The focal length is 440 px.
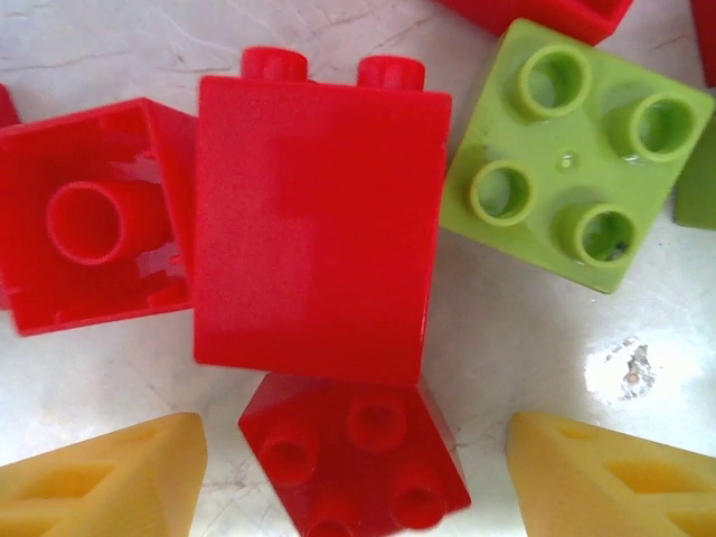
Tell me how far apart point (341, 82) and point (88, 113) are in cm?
4.3

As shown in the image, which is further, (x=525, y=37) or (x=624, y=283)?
(x=624, y=283)

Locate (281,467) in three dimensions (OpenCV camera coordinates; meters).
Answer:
(-0.012, 0.033, 0.074)

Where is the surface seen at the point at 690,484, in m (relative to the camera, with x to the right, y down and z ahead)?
(0.049, 0.031, 0.063)

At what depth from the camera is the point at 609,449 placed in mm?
72

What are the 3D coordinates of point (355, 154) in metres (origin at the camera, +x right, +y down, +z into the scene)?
(0.000, -0.014, 0.054)

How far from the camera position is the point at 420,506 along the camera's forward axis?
7.4cm

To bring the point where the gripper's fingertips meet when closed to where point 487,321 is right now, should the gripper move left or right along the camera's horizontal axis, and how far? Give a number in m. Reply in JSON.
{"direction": "right", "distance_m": 0.027}

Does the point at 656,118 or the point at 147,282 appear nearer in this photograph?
the point at 656,118

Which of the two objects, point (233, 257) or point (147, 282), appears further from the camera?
point (147, 282)

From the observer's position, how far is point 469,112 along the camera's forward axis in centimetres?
6.9

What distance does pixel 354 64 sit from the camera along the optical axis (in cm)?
8.2

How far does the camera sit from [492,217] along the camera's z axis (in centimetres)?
6.2

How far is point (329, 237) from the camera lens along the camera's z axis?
5.6 cm

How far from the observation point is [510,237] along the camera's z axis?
0.066 m

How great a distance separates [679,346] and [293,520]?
0.271ft

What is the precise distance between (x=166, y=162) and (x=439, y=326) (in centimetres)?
5.9

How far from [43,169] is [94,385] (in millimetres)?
50

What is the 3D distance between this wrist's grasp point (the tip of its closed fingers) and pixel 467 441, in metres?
0.024

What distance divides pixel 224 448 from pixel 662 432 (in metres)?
0.094

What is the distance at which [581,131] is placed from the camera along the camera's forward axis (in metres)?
0.062

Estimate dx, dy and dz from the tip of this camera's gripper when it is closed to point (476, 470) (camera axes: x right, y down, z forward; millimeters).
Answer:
(26, 9, 3)

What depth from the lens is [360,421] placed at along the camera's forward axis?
0.237 feet

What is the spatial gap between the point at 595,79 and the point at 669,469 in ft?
0.196
